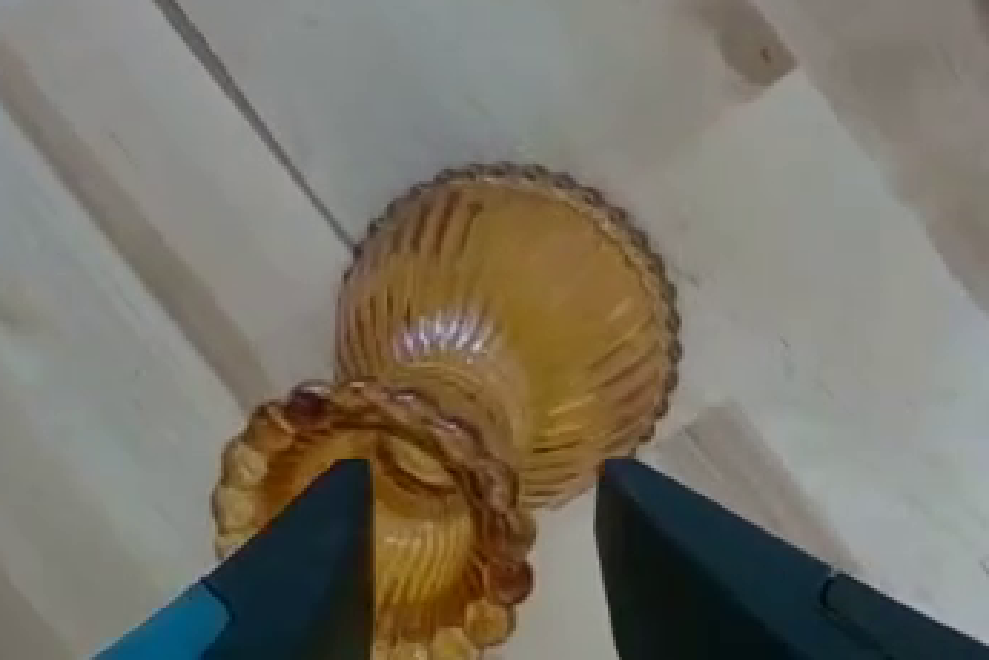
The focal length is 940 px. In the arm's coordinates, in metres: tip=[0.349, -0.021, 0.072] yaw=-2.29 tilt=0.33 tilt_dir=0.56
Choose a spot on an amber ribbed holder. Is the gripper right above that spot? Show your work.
Amber ribbed holder: at (508, 297)
Spot straight below the gripper: (509, 513)
Error right in the image ≈ -0.011 m
Error up in the image ≈ 0.016 m
Image right, in the arm's axes = (cos(yaw), sin(yaw)) = (cos(-2.29), sin(-2.29)) = (-0.659, -0.752)
Image up, in the arm's axes = (-sin(yaw), cos(yaw)) = (0.752, -0.659)
Move = error right · image right + error up · image up = -0.011 · (-0.659, -0.752) + 0.016 · (0.752, -0.659) = (0.019, -0.002) m
Goal = tip + move = (0.349, -0.021) + (0.019, -0.002) = (0.368, -0.023) m
Length of the move = √(0.019² + (-0.002)²) = 0.019 m
Lined up (within 0.02 m)? 0.019 < 0.02, so yes
